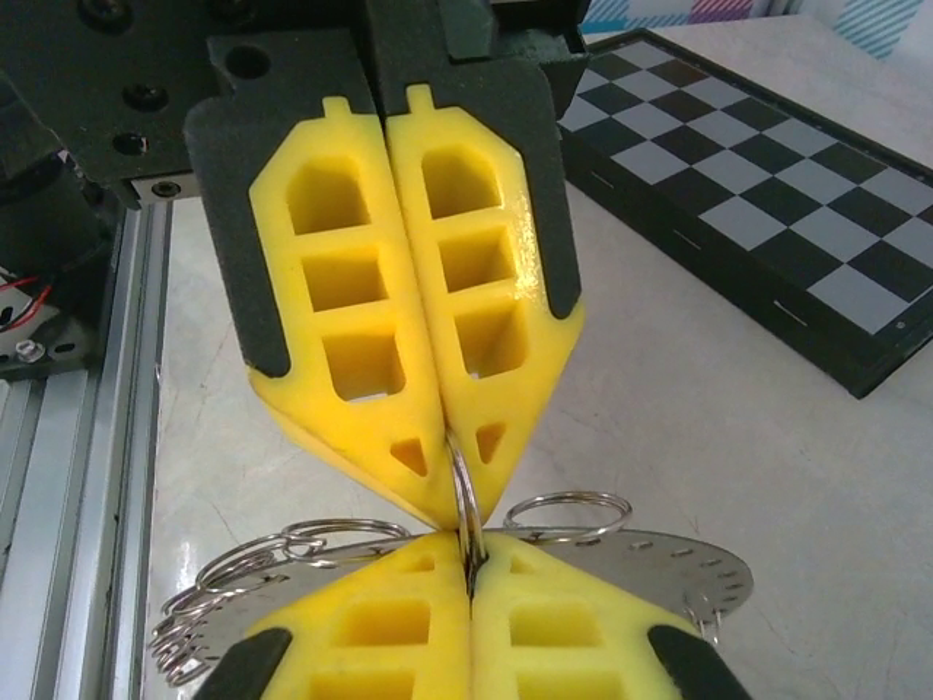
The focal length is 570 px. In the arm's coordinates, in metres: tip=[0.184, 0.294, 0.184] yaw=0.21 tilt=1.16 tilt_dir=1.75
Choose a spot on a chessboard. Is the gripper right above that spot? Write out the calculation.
Chessboard: at (802, 219)
Spot straight below the gripper: (468, 568)
Offset right in the image ≈ 0.224 m
Offset up in the image ≈ 0.266 m
Image right, in the arm's axes = (cos(yaw), sin(yaw)) = (cos(0.21), sin(0.21)) = (0.978, 0.208)
Image up, in the arm's axes = (-sin(yaw), cos(yaw)) = (-0.208, 0.978)
Move = offset right × image right + offset up × image up = 0.224 × (0.978, 0.208) + 0.266 × (-0.208, 0.978) = (0.164, 0.307) m
Target = tip + move = (0.184, 0.294) + (0.164, 0.307) = (0.348, 0.601) m
Length of the move = √(0.164² + 0.307²) = 0.348 m
Lined up (within 0.02 m)? 0.348 ≥ 0.02, so no
